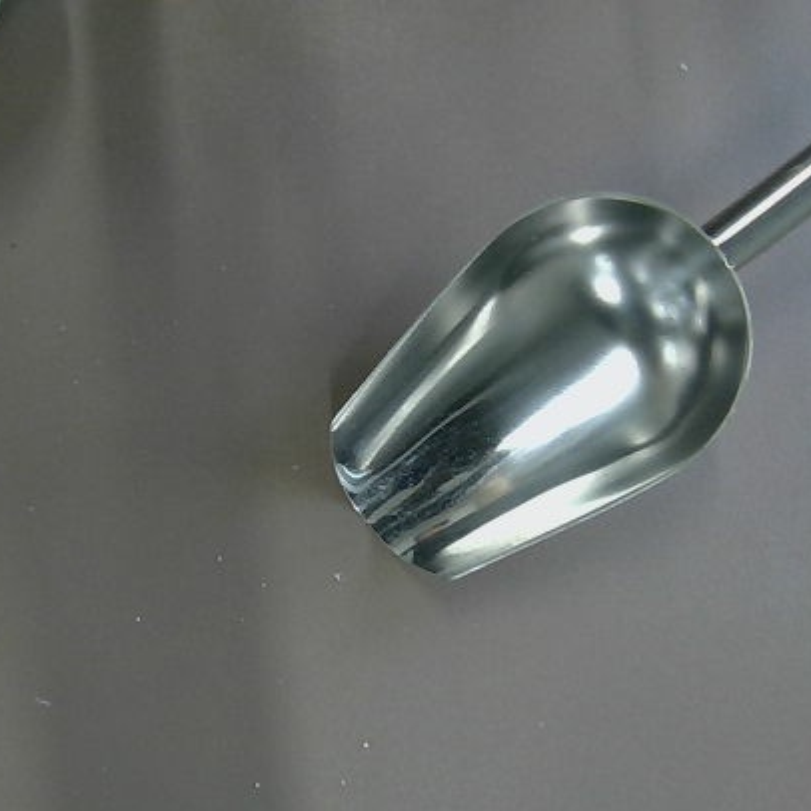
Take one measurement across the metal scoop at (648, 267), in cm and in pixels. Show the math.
Physical size: about 7.6 cm
Opposite edges: (578, 198), (747, 366)
Size in the image = sqrt((747 - 578)^2 + (366 - 198)^2) = 238 px
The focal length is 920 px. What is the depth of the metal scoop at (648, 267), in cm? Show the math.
Distance from the camera = focal length * physical size / size in the image = 920 * 7.6 / 238 = 29.4 cm
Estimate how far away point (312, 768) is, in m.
0.341
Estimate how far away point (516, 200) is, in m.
0.337
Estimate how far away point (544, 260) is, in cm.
30.5
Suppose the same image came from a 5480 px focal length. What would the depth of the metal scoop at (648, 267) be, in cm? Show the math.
Distance from the camera = focal length * physical size / size in the image = 5480 * 7.6 / 238 = 175.0 cm
